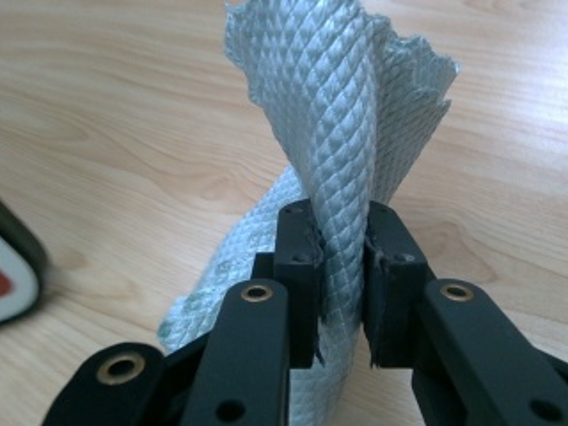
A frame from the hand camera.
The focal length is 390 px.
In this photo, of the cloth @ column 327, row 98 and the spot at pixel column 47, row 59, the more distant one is the spot at pixel column 47, row 59.
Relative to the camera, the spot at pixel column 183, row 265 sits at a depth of 167 mm.
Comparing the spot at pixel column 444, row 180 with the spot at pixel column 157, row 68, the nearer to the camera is the spot at pixel column 444, row 180.
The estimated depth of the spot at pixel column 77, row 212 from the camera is 200 mm.
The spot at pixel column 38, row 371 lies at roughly 157 mm from the camera.
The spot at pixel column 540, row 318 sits 122 mm from the camera.
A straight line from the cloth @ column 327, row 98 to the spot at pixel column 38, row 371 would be 158 mm long.
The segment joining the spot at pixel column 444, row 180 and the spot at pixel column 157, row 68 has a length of 199 mm.
